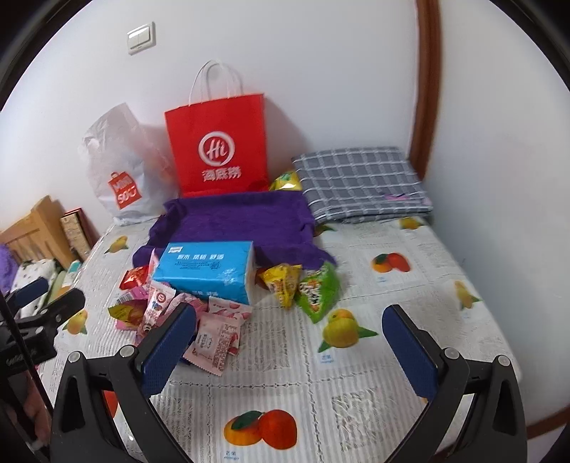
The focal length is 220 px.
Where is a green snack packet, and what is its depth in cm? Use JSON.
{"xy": [317, 293], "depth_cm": 29.8}
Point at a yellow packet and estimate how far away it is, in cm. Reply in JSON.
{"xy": [281, 279], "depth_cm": 29.9}
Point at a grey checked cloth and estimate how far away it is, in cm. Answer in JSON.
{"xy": [353, 185], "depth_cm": 53.1}
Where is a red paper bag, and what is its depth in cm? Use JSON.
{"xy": [216, 137], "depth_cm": 43.6}
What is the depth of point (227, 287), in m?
0.29
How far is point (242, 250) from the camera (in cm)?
32.9
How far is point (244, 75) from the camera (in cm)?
43.0
